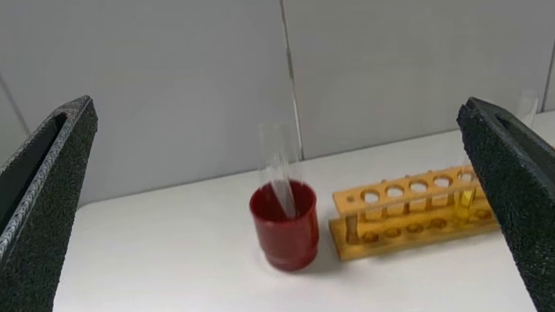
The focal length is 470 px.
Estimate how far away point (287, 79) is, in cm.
69.2
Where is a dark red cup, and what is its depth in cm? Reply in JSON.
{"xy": [288, 236], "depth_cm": 55.2}
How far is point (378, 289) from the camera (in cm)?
54.1
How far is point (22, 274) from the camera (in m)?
0.081
